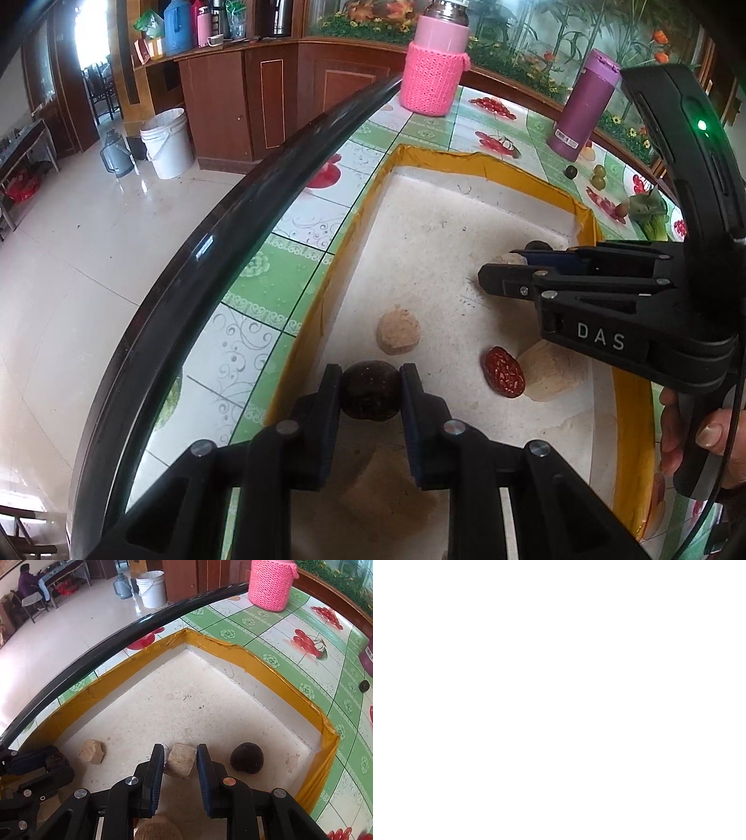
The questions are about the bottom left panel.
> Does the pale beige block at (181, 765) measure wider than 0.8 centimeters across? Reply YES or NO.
YES
